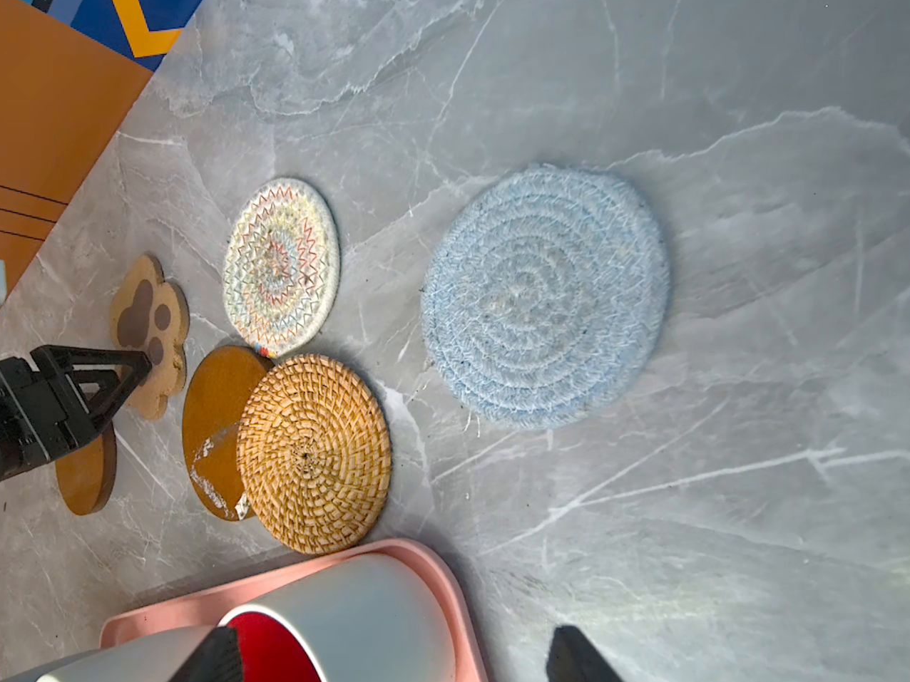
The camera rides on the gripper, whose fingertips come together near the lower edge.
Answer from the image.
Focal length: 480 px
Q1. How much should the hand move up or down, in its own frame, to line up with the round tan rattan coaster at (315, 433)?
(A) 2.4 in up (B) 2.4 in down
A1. B

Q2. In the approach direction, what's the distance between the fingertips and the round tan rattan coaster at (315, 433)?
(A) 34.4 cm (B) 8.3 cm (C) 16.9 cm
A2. C

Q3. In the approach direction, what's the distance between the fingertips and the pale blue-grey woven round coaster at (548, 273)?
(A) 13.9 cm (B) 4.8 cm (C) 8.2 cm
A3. A

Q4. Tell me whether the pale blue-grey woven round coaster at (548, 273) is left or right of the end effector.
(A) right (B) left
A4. A

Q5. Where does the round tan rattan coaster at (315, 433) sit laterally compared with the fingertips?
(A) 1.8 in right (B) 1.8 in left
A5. B

